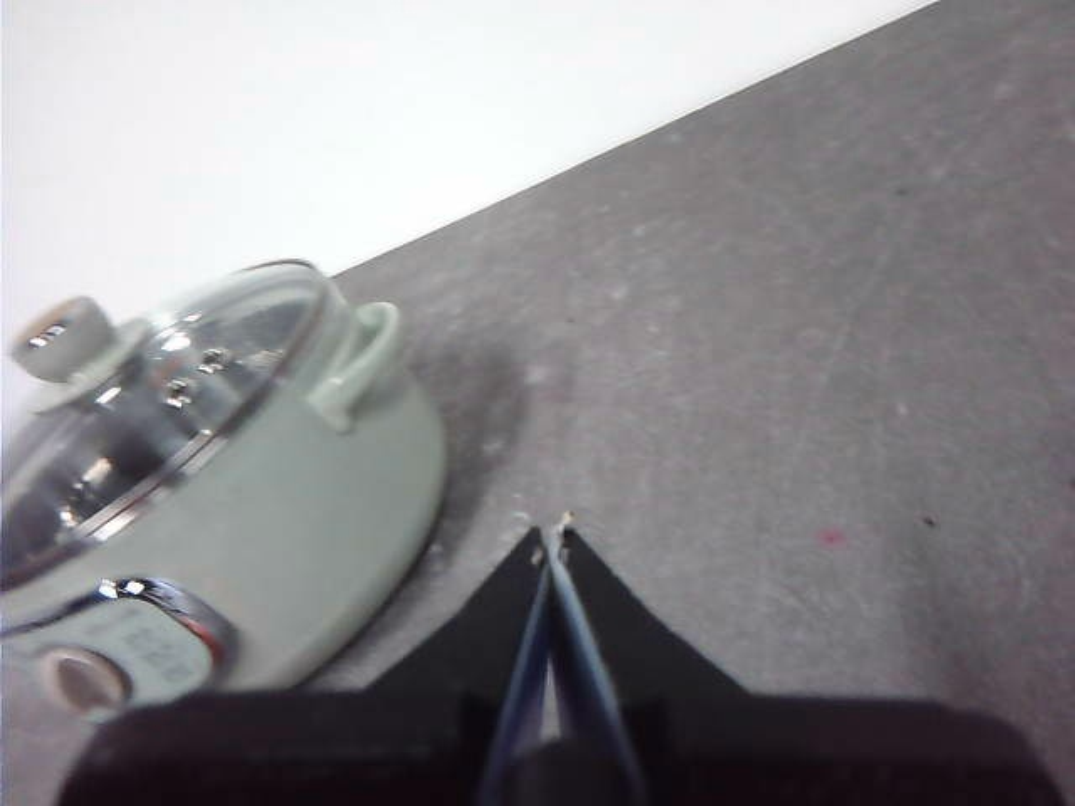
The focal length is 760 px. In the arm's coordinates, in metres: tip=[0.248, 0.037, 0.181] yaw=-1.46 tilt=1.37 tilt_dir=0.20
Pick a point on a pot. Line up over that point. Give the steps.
Pot: pixel (254, 506)
Going straight down, the gripper lands: below the image
Error right in the image ≈ -0.165 m
Error up in the image ≈ 0.148 m
Image right, in the arm's axes = (cos(yaw), sin(yaw)) = (cos(-1.46), sin(-1.46)) = (0.111, -0.994)
Image up, in the arm's axes = (-sin(yaw), cos(yaw)) = (0.994, 0.111)
Move = error right × image right + error up × image up = -0.165 × (0.111, -0.994) + 0.148 × (0.994, 0.111) = (0.129, 0.180) m
Target = tip + move = (0.248, 0.037) + (0.129, 0.180) = (0.377, 0.217) m
Length of the move = √(0.129² + 0.180²) = 0.221 m
Lined up before moving (within 0.02 m)? 0.221 ≥ 0.02, so no
